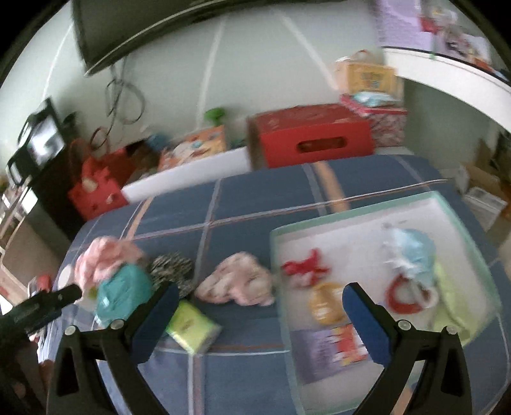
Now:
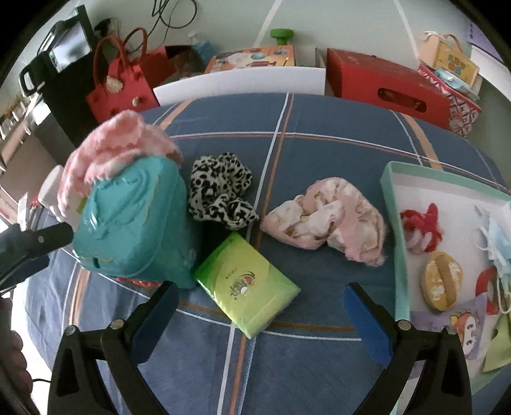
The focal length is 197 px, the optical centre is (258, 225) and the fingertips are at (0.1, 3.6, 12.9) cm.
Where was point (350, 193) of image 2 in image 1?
[245, 262]
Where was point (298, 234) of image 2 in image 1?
[214, 295]
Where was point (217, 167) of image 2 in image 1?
[167, 263]
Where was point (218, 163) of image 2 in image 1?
[167, 260]
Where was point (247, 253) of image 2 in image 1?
[189, 309]
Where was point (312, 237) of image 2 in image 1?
[221, 296]
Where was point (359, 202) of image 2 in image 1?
[250, 267]
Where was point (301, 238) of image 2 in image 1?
[216, 297]
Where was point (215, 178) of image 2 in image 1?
[166, 270]
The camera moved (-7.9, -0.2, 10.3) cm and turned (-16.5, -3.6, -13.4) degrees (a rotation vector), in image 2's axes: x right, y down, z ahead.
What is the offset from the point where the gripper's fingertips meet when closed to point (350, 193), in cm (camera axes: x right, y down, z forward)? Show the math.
Same point in image 1: (245, 262)
Lens distortion: too large to triangulate
Estimated depth ≈ 14.9 cm
Right of the camera ≈ 7.6 cm
Down from the camera ≈ -2.6 cm
From the fingertips = (right, down, depth) - fingertips = (7.6, -2.6, 14.9) - (0.1, 3.6, 12.9) = (7.5, -6.2, 2.0) cm
Would the fingertips close on that exact spot? no
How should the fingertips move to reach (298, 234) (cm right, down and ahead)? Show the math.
Same point in image 1: (214, 295)
Lens distortion: too large to triangulate
Estimated depth ≈ 14.1 cm
Right of the camera = (x - centre x) · depth / focal length = (298 - 258) · 14.1 / 197 = 2.9 cm
Down from the camera = (y - centre y) · depth / focal length = (234 - 225) · 14.1 / 197 = 0.6 cm
From the fingertips = (right, down, depth) - fingertips = (2.9, 0.6, 14.1) - (0.1, 3.6, 12.9) = (2.8, -3.0, 1.2) cm
Would the fingertips close on that exact spot? no
